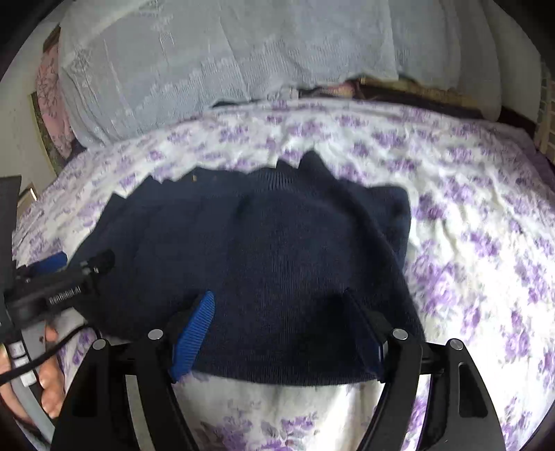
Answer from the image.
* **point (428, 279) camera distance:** 13 cm.
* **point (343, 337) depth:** 10 cm.
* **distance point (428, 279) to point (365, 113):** 38 cm.
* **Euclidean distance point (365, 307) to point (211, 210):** 15 cm.
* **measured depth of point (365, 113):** 37 cm.
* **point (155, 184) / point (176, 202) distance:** 9 cm.
